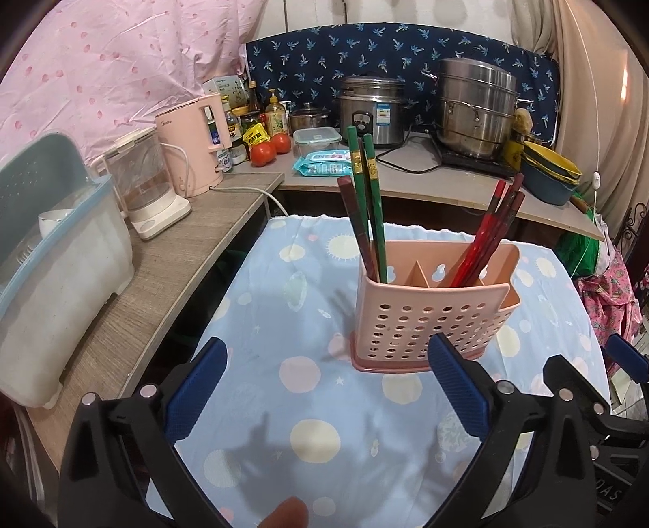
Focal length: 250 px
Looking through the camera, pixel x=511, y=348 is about 27.2 cm away.
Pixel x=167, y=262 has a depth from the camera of 38.2 cm.
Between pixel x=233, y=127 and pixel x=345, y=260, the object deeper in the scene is pixel x=233, y=127.
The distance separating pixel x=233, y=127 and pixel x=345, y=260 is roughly 72.3 cm.
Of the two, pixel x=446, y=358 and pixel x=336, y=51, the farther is pixel x=336, y=51.
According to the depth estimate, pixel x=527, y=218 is 49.8 cm from the camera.
